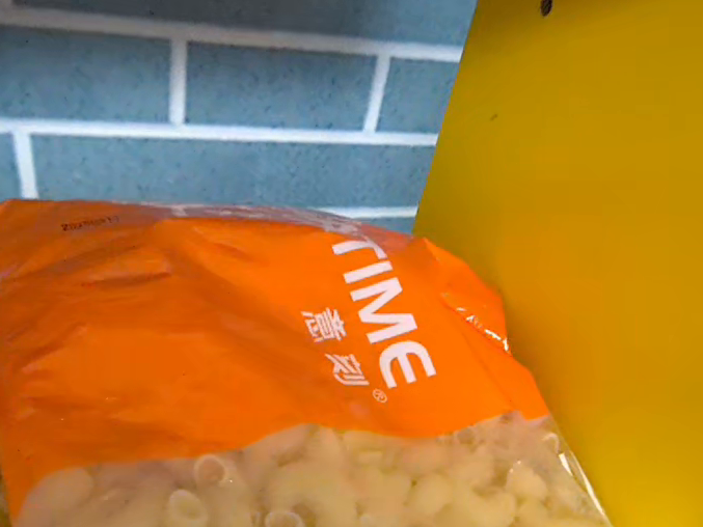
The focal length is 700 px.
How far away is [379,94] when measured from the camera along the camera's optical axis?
354 millimetres

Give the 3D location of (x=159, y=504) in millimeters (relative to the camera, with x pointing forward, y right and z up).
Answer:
(137, -39, -46)

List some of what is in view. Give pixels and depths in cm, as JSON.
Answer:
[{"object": "orange macaroni bag", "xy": [248, 353], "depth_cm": 17.4}]

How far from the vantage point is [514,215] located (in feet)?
0.781

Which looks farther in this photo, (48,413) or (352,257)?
(352,257)

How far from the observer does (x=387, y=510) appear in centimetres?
15.1

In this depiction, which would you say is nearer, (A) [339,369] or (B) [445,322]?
(A) [339,369]

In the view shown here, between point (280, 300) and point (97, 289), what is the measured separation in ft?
0.155

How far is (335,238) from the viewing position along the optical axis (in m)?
0.220

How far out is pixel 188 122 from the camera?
0.331 meters

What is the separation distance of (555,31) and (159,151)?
0.617ft

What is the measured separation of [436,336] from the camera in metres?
0.197

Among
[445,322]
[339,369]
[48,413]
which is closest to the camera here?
[48,413]

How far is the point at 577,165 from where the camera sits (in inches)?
8.26

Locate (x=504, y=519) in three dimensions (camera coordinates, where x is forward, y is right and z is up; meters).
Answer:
(0.162, 0.037, -0.059)

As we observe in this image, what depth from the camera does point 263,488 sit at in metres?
0.145

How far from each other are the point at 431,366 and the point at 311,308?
0.120 feet

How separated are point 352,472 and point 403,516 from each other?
0.015 m
